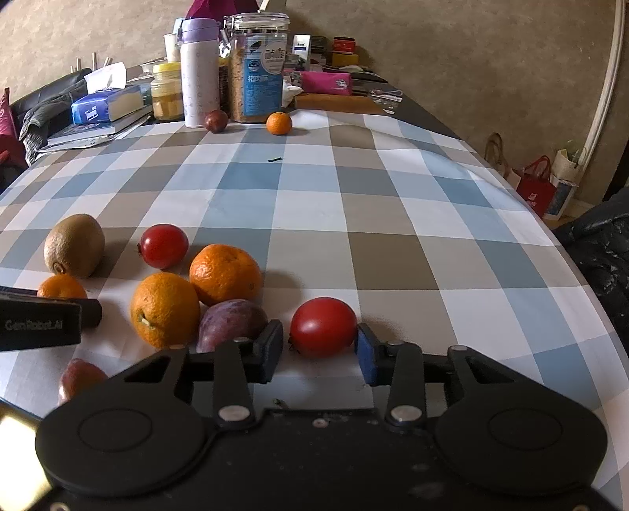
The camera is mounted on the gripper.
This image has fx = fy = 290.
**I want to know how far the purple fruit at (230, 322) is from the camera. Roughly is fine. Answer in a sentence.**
The purple fruit at (230, 322) appears at a camera distance of 0.14 metres.

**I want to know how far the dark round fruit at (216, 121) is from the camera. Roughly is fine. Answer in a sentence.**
The dark round fruit at (216, 121) appears at a camera distance of 0.38 metres.

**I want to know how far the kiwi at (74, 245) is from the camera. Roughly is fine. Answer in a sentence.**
The kiwi at (74, 245) appears at a camera distance of 0.15 metres.

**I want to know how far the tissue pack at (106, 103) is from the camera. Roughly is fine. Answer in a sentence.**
The tissue pack at (106, 103) appears at a camera distance of 0.39 metres.

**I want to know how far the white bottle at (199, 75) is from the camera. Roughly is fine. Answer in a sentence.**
The white bottle at (199, 75) appears at a camera distance of 0.36 metres.

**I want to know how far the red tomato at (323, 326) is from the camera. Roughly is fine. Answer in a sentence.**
The red tomato at (323, 326) appears at a camera distance of 0.13 metres.

